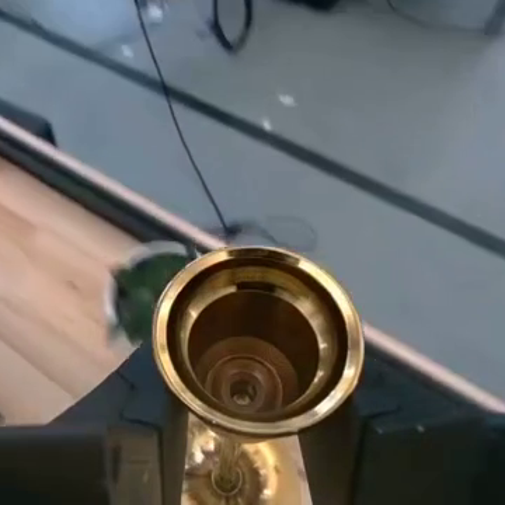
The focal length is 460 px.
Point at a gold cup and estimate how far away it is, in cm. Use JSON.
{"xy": [257, 324], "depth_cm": 9.3}
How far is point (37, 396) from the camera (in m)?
0.321
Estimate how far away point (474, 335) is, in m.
1.280
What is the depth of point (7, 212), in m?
0.411
